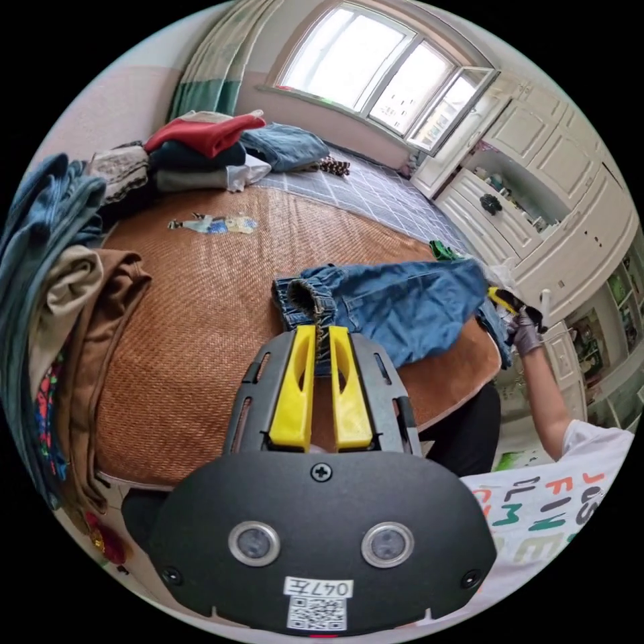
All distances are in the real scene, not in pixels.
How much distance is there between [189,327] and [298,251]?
0.311 metres

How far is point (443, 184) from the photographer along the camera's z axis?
61.29 inches

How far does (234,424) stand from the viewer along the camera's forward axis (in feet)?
0.207

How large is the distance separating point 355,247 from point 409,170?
2.594 m

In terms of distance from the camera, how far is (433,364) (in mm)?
470

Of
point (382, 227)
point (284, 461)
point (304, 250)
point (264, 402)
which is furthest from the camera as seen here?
point (382, 227)

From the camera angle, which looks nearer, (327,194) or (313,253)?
(313,253)

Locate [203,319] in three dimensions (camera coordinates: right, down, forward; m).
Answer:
(-0.191, -0.012, 0.265)

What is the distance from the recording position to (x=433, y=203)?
1.778 metres

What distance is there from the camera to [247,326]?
0.976 ft

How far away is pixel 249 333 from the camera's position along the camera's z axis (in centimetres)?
29.2

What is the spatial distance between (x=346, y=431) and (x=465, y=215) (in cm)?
239.7

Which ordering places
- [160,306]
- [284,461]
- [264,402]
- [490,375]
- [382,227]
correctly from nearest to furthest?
[284,461]
[264,402]
[160,306]
[490,375]
[382,227]

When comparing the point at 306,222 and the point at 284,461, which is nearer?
the point at 284,461

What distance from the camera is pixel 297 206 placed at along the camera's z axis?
565mm

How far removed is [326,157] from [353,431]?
1.393m

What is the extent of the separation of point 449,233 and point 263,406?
84.87 inches

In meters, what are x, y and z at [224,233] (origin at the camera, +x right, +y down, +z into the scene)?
(-0.235, -0.222, 0.379)

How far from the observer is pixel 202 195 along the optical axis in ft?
1.353

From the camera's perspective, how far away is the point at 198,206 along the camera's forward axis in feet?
1.268

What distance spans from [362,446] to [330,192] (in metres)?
0.970

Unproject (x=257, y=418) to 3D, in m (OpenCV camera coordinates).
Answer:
(-0.026, 0.036, 0.066)

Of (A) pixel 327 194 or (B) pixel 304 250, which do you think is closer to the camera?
(B) pixel 304 250
